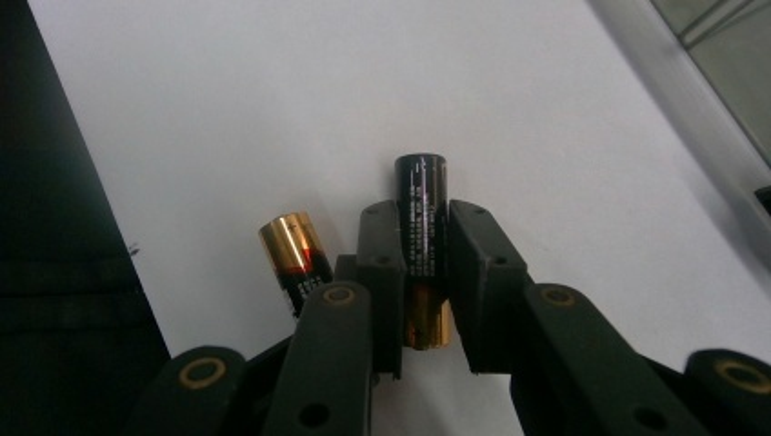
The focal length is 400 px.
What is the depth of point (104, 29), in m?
0.127
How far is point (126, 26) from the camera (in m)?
0.126
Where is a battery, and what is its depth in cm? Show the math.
Location: (288, 233)
Endpoints: (274, 272), (325, 251)
Span in the image = √((325 − 274)² + (272 − 251)²) = 55 px
True span ≈ 1.4 cm
Depth = focal length × true span / span in the image = 400 × 1.4 / 55 = 10.2 cm
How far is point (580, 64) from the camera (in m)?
0.119
